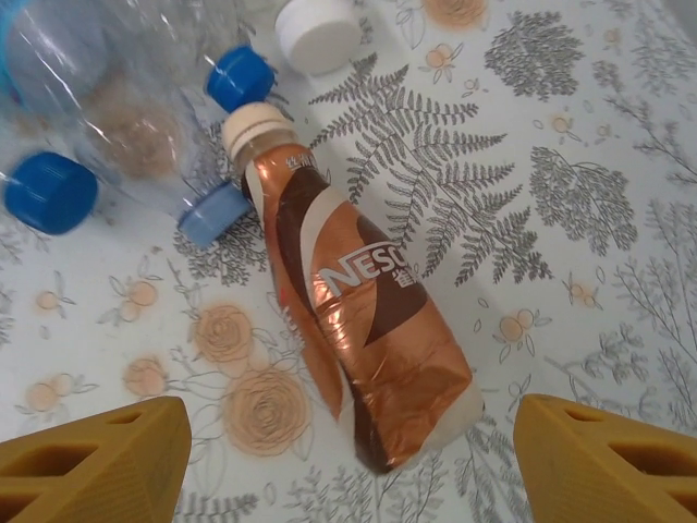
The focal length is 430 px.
### distance from camera to the brown bottle at column 383, row 356 in cm?
15.3

### For alignment with the brown bottle at column 383, row 356, what lateral step should the arm take in cm? Count right as positive.
1.2

